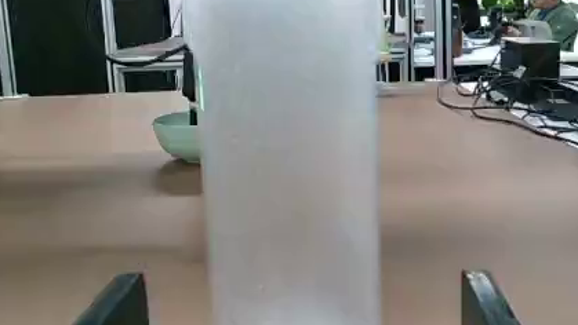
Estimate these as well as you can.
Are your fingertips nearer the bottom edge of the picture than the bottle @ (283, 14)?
yes
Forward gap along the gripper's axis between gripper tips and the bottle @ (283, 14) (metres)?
0.060 metres
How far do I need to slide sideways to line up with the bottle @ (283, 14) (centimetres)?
left: 1.3 centimetres
